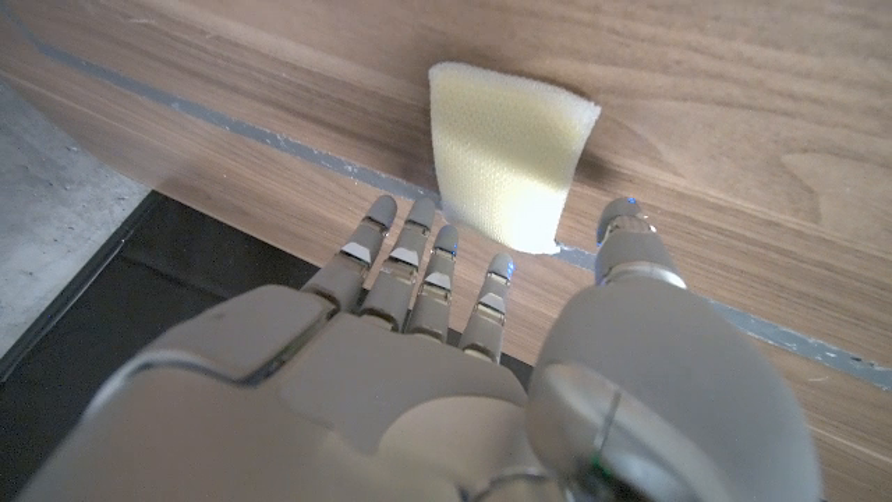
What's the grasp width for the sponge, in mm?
About 72 millimeters.
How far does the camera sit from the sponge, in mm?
About 144 millimeters.
